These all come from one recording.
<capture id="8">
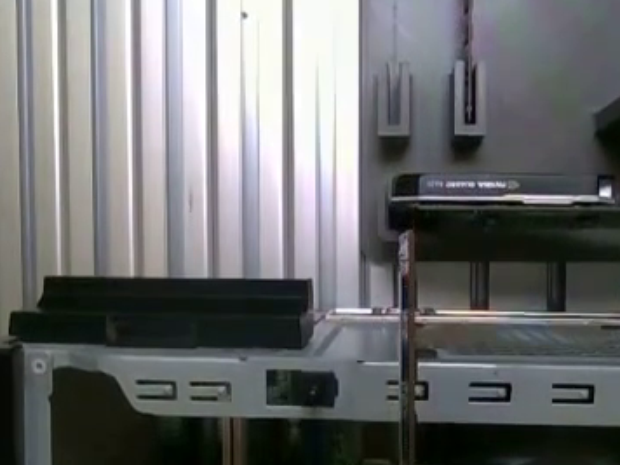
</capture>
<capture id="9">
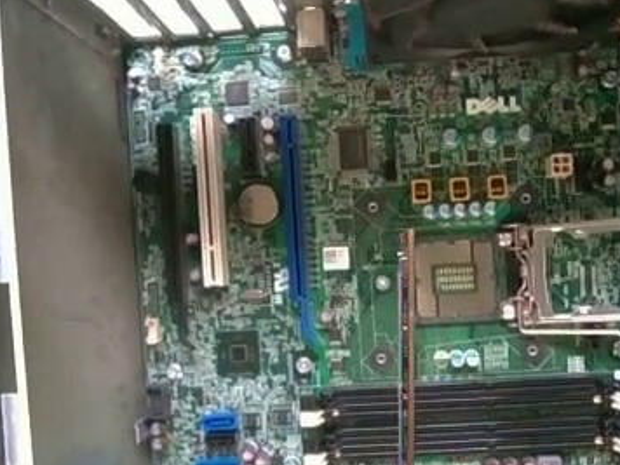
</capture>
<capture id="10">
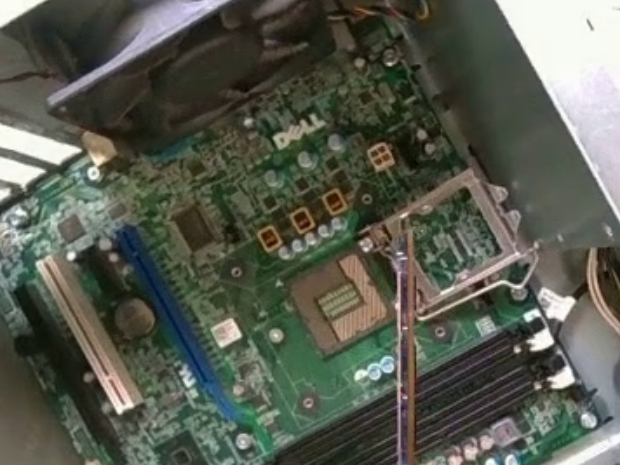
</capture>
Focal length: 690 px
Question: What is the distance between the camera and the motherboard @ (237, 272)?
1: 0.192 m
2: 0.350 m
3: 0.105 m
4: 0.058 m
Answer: 2: 0.350 m

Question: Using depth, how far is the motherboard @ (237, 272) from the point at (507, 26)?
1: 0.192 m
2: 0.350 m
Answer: 1: 0.192 m

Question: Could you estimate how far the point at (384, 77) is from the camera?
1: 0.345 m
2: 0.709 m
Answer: 1: 0.345 m

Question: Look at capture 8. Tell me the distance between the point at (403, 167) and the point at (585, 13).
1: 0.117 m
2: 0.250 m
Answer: 1: 0.117 m

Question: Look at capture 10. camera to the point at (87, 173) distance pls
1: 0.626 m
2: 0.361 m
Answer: 2: 0.361 m

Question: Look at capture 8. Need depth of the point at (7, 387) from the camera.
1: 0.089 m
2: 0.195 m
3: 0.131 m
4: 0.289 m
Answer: 2: 0.195 m

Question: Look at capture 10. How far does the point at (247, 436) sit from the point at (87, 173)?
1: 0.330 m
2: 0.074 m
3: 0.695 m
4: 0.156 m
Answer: 4: 0.156 m

